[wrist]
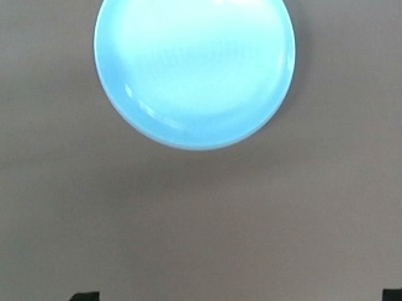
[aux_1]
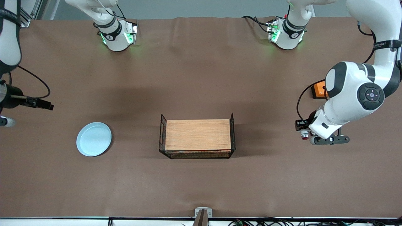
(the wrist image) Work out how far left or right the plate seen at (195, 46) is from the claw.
In the left-right direction, the plate seen at (195, 46) is displaced from the claw by 6.1 centimeters left.
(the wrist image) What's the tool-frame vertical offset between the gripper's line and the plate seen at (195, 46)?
In the gripper's frame, the plate seen at (195, 46) sits relative to its pointing line, up or down, at 10.1 centimeters up.
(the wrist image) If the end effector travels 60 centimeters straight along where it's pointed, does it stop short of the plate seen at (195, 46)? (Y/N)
N
